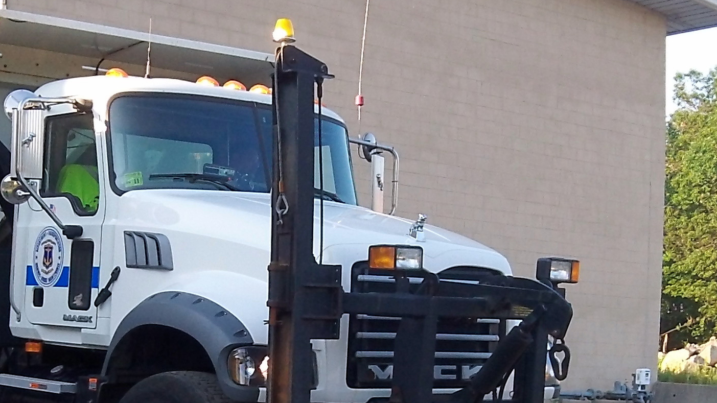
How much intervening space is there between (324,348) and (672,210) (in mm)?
41661

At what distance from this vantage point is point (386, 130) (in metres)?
18.6

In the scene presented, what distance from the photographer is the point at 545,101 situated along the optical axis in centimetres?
2073

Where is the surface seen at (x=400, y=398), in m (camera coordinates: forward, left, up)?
(6.89, -0.22, -1.02)

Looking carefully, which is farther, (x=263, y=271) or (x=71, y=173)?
(x=71, y=173)

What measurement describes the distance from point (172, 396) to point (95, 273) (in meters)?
1.43

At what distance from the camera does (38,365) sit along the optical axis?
350 inches

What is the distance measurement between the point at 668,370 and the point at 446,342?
88.3 ft

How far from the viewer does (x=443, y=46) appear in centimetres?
1948

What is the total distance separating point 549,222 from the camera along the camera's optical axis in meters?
20.6

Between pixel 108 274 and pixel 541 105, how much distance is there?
1344 centimetres

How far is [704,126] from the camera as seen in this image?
4785 centimetres

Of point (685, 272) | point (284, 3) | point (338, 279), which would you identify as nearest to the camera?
point (338, 279)

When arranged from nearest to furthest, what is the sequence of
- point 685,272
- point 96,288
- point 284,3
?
1. point 96,288
2. point 284,3
3. point 685,272

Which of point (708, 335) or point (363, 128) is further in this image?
point (708, 335)

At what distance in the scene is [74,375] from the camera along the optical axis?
28.0ft

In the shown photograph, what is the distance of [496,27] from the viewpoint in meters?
20.2

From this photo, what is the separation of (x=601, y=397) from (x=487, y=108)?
473 cm

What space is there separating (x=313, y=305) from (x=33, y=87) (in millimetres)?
4434

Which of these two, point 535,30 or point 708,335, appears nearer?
point 535,30

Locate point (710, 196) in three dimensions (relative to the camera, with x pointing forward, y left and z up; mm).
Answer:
(45550, -11742, 125)

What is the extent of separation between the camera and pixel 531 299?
7.41 metres

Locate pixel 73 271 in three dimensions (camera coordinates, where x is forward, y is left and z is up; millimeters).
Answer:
(8362, 1806, -445)
